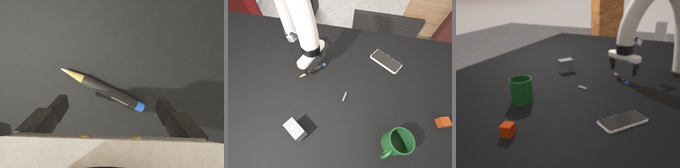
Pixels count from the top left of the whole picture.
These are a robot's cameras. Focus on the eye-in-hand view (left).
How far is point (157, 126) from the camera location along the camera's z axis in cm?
19.2

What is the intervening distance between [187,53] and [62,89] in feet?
0.61

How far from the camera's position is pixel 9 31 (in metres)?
0.13

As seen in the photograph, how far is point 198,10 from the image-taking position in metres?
0.12

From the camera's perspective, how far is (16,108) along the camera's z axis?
18.6 centimetres

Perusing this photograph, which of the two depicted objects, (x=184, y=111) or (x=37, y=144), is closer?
(x=37, y=144)

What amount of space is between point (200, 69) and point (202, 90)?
0.04 m

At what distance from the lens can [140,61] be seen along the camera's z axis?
14.3 centimetres

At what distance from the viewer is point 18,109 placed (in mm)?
187

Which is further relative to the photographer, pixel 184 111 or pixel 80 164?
pixel 184 111

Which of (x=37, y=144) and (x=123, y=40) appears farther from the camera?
(x=123, y=40)

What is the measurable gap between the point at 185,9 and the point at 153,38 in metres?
0.04

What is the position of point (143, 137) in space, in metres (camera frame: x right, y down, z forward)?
(0.022, 0.037, 0.072)

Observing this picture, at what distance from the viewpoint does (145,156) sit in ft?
0.17

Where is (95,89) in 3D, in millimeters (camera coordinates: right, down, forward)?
(-23, 8, 149)

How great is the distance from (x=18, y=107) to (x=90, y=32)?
0.18m

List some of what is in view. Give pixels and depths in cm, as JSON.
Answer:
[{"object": "marker", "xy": [106, 91], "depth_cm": 14.9}]

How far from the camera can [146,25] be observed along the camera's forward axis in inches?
4.92
